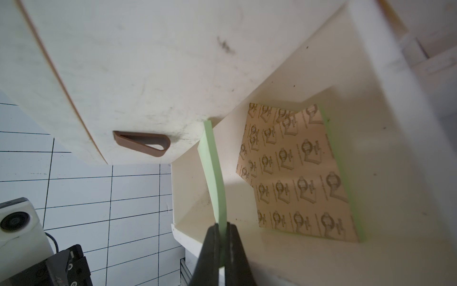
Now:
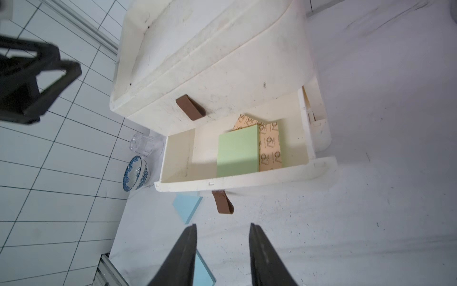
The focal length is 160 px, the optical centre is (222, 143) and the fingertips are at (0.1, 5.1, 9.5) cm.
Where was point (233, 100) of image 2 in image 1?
[191, 108]
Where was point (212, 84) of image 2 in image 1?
[124, 104]
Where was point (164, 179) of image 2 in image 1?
[178, 220]
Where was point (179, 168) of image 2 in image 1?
[197, 197]
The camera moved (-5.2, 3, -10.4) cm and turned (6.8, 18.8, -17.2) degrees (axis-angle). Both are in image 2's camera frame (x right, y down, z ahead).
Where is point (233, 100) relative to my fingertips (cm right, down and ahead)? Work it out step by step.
In image 1: (191, 108)
Lens distortion: small
Without the rotation = (191, 108) rotated by (-6.8, -18.8, 17.2) degrees = (144, 108)
Parallax in x = 144 - 233 = -89 px
Pixels from centre = 144 - 222 = -78 px
Depth = (focal length * move right - pixels from centre * move ahead) / parallax = (160 * (-5.2) - (-78) * (-10.4)) / (-89) = (-832 - 811.2) / (-89) = -1643.2 / (-89) = 18.5 cm
Right of the camera ~ 1.3 cm
Down from the camera ~ -4.6 cm
Offset = (right, down, depth) - fingertips = (1.3, -4.6, 18.5) - (0.1, 5.1, 9.5) = (1.2, -9.7, 9.0) cm
Between the fingers? no
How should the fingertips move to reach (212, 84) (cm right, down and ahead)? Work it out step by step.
In image 1: (124, 104)
Lens distortion: small
Without the rotation = (124, 104) rotated by (-6.8, -18.8, 17.2) degrees = (57, 72)
Parallax in x = 57 - 212 = -155 px
Pixels from centre = 57 - 222 = -165 px
Depth = (focal length * move right - pixels from centre * move ahead) / parallax = (160 * (-5.2) - (-165) * (-10.4)) / (-155) = (-832 - 1716) / (-155) = -2548 / (-155) = 16.4 cm
Right of the camera ~ -0.9 cm
Down from the camera ~ -5.6 cm
Offset = (right, down, depth) - fingertips = (-0.9, -5.6, 16.4) - (0.1, 5.1, 9.5) = (-1.0, -10.7, 6.9) cm
Between the fingers? no
